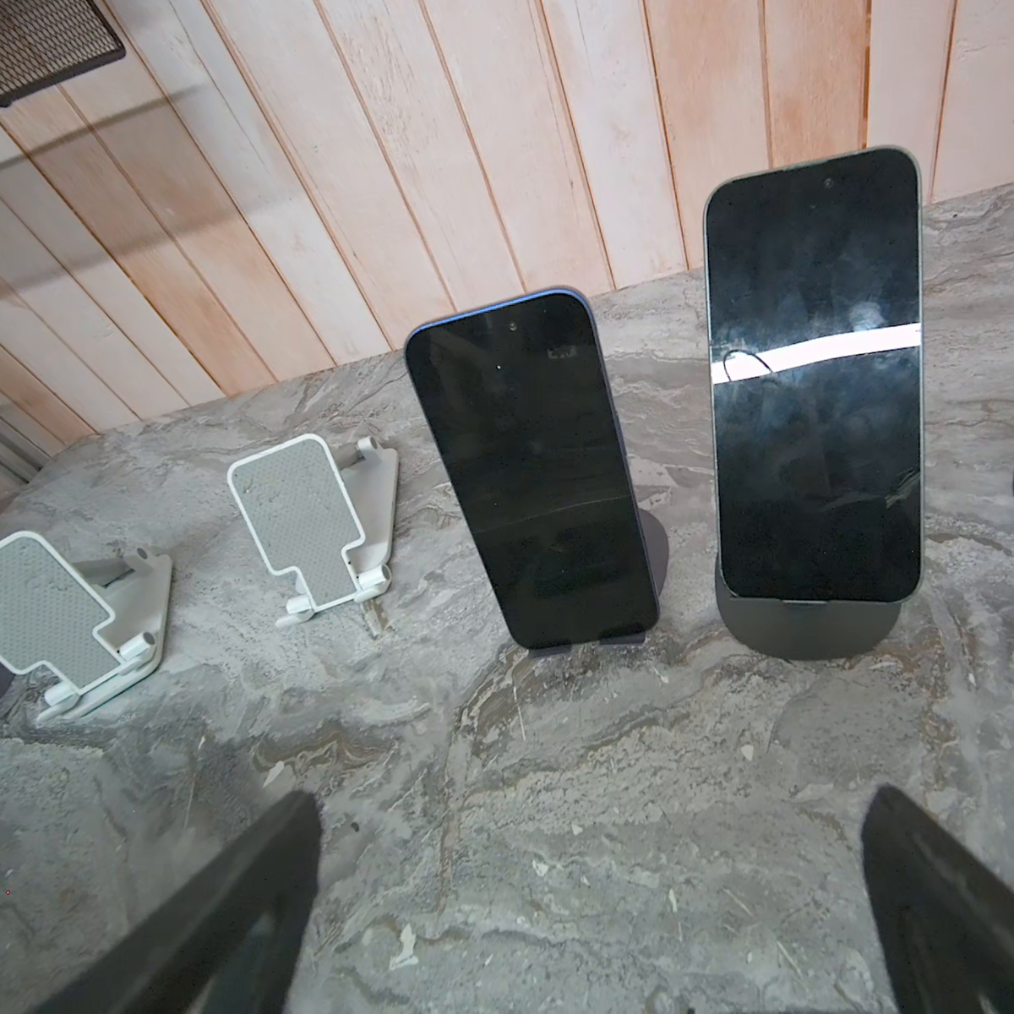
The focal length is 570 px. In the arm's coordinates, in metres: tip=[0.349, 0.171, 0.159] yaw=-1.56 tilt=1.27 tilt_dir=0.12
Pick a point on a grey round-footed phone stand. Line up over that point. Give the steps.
Grey round-footed phone stand: pixel (800, 631)
Going straight down, the gripper lands at: (719, 962)
Error right in the picture ≈ 0.055 m
Error up in the picture ≈ 0.109 m
Picture right, in the arm's axes = (cos(yaw), sin(yaw)) = (cos(-1.56), sin(-1.56)) = (0.011, -1.000)
Picture up, in the arm's axes = (-sin(yaw), cos(yaw)) = (1.000, 0.011)
Move = error right · picture right + error up · picture up = 0.055 · (0.011, -1.000) + 0.109 · (1.000, 0.011) = (0.110, -0.054) m
Target = tip + move = (0.349, 0.171) + (0.110, -0.054) = (0.459, 0.117) m
Length of the move = √(0.110² + (-0.054)²) = 0.123 m
Lined up already (within 0.02 m)? 0.123 ≥ 0.02, so no
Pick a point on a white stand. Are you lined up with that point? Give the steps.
White stand: pixel (79, 621)
Going straight down, the gripper lands at: (719, 962)
Error right in the picture ≈ -0.355 m
Error up in the picture ≈ 0.166 m
Picture right, in the arm's axes = (cos(yaw), sin(yaw)) = (cos(-1.56), sin(-1.56)) = (0.011, -1.000)
Picture up, in the arm's axes = (-sin(yaw), cos(yaw)) = (1.000, 0.011)
Move = error right · picture right + error up · picture up = -0.355 · (0.011, -1.000) + 0.166 · (1.000, 0.011) = (0.162, 0.357) m
Target = tip + move = (0.349, 0.171) + (0.162, 0.357) = (0.511, 0.528) m
Length of the move = √(0.162² + 0.357²) = 0.392 m
Lined up (within 0.02 m)? 0.392 ≥ 0.02, so no
